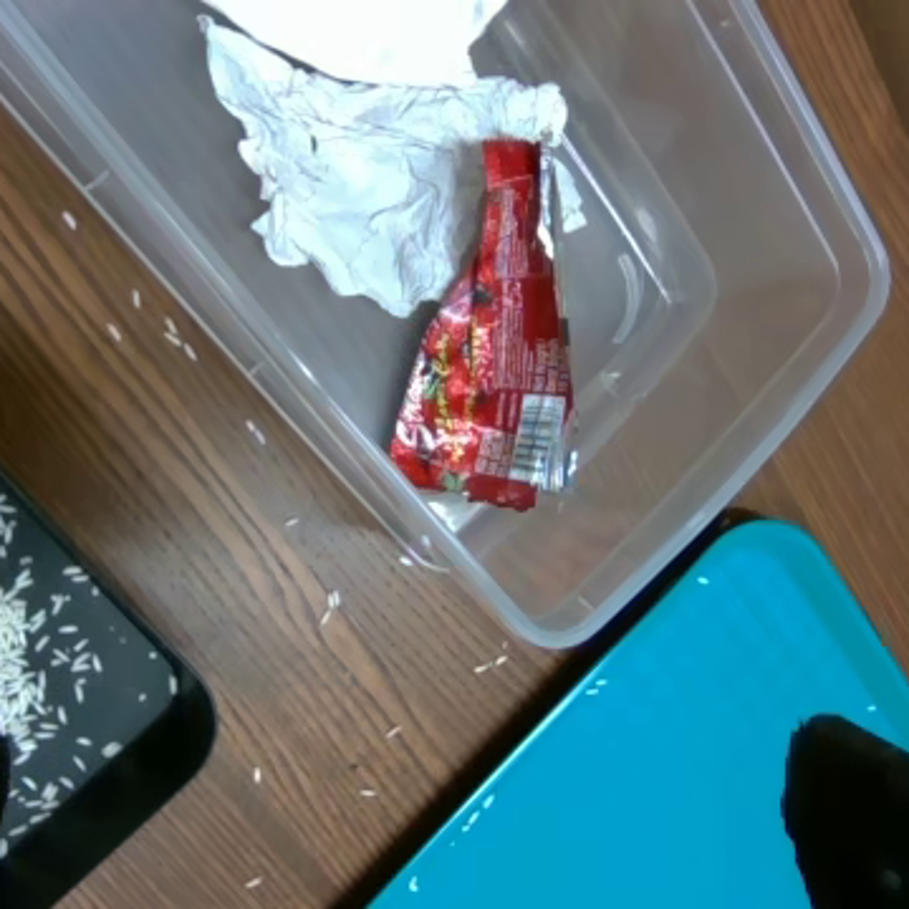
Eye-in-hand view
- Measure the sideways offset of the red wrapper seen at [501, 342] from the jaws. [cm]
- right 3.9 cm
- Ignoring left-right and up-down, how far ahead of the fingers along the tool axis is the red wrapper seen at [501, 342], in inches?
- 9.0 in
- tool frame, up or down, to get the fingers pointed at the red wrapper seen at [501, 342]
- down
